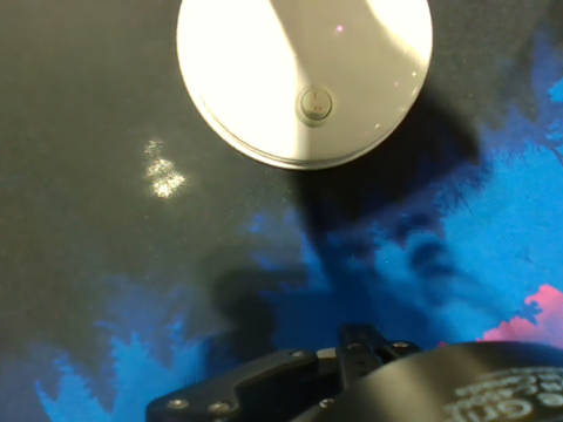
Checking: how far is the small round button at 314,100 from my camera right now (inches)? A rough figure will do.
About 11 inches.
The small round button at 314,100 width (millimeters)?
Maybe 16 millimeters.
